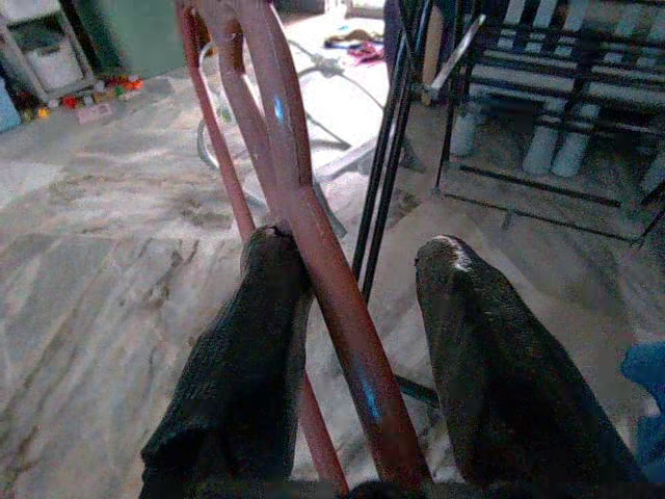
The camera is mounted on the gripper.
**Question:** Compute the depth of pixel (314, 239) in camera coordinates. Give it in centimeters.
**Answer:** 8.7cm

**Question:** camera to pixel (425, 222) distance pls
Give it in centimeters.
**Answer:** 120.7cm

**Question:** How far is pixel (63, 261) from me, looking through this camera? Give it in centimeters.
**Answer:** 112.9cm

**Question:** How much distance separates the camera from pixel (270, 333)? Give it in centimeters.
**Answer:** 6.7cm

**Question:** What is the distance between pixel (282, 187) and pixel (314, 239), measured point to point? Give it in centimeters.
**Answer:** 1.4cm

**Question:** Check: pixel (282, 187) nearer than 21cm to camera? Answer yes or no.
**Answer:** yes

